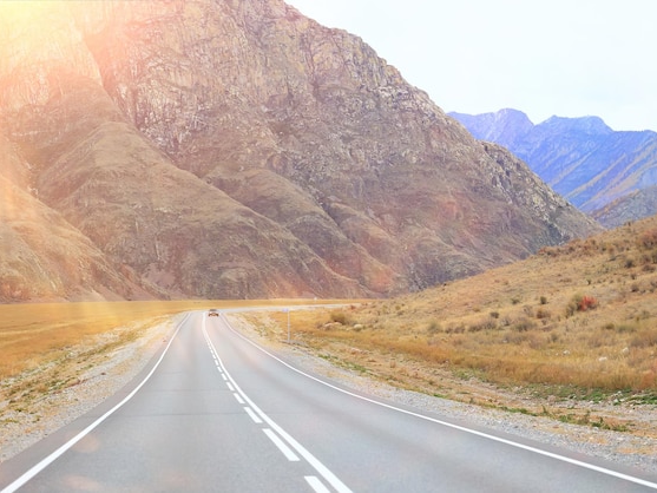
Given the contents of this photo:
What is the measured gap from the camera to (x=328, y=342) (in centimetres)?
4113

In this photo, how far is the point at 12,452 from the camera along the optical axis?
10148 millimetres

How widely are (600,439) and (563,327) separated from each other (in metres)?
19.0

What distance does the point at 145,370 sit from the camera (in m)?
25.3

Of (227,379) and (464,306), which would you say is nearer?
(227,379)

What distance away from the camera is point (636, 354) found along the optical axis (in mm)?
20673

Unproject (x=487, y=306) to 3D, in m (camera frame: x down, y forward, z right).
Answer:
(4.40, 42.71, 11.75)

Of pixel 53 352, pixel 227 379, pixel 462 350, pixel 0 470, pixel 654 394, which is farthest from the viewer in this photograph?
pixel 53 352

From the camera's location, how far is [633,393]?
1697 centimetres

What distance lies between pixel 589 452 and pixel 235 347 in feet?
96.5

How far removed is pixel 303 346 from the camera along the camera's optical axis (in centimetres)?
3946

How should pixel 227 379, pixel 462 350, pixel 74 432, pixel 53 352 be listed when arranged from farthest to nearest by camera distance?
pixel 53 352
pixel 462 350
pixel 227 379
pixel 74 432

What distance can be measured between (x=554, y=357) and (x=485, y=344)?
6.08 meters

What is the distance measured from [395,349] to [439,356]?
5.20 meters

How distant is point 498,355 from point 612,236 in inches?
1193

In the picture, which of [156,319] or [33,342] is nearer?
[33,342]

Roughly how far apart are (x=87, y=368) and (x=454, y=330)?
2091 centimetres

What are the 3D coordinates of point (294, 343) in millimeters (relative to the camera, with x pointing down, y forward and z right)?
(6897, 40921, -2426)

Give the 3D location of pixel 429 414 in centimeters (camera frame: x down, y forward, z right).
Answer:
(413, 1421, 249)

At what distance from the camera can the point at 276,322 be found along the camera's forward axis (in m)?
65.0

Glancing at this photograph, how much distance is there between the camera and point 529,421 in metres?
13.6

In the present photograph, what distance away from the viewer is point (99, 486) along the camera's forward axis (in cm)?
771

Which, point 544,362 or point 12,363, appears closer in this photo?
point 544,362
